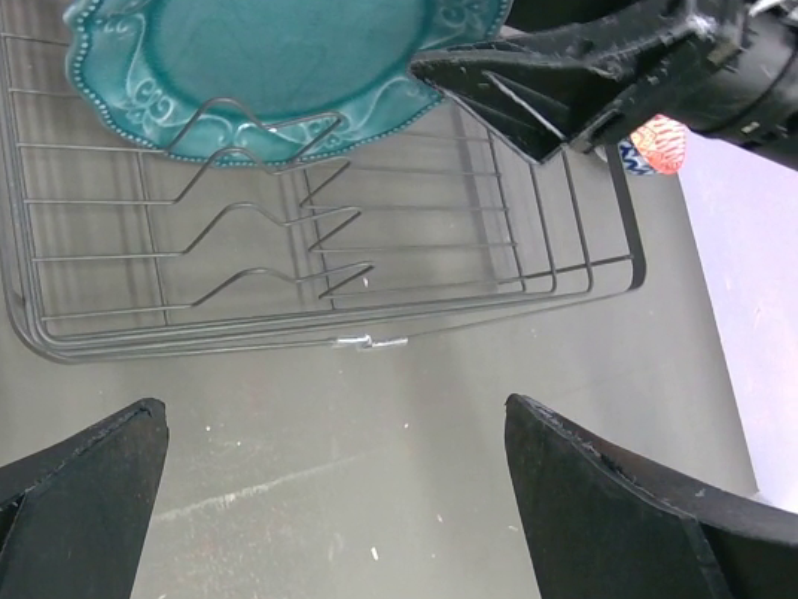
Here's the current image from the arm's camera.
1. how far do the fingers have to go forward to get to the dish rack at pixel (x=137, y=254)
6.6 in or so.
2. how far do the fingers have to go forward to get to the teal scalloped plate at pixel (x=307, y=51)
8.5 in or so.
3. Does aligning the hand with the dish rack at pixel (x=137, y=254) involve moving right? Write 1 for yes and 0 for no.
0
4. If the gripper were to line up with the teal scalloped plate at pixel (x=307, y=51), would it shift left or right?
For the teal scalloped plate at pixel (x=307, y=51), it's left.
